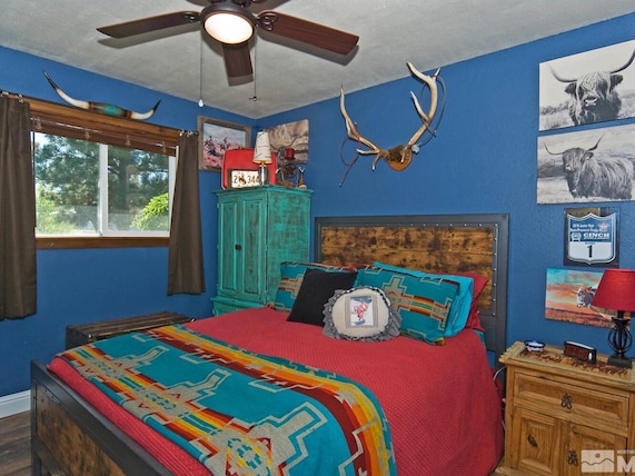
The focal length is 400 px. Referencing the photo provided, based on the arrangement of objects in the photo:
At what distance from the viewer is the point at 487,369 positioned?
231 cm

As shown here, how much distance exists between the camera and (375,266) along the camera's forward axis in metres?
2.93

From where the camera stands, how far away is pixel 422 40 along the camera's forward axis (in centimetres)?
259

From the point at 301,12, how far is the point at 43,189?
7.66ft

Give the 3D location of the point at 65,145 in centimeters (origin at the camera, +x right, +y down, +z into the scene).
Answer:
(-198, -73, 315)

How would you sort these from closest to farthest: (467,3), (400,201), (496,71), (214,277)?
(467,3) < (496,71) < (400,201) < (214,277)

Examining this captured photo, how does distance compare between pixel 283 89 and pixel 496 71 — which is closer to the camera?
pixel 496 71

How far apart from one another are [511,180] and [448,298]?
94 centimetres

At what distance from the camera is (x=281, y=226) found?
3.60m

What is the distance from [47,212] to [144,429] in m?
2.46

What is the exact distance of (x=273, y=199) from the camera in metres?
3.52

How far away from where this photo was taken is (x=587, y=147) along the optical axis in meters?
2.35

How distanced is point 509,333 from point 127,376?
2276 mm

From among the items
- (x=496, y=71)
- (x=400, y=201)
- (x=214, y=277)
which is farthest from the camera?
(x=214, y=277)

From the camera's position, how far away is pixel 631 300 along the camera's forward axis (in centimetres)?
192

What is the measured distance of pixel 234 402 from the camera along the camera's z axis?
1429mm

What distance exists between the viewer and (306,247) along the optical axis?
3.84 m

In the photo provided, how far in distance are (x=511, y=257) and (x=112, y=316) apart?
314 centimetres

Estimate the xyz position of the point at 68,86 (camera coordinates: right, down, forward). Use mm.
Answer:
(-1915, -1166, 3079)

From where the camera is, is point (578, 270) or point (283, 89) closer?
point (578, 270)

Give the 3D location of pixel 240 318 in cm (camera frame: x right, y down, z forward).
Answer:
(-53, 56, 277)

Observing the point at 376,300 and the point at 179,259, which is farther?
the point at 179,259

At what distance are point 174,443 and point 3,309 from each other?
2.30 metres
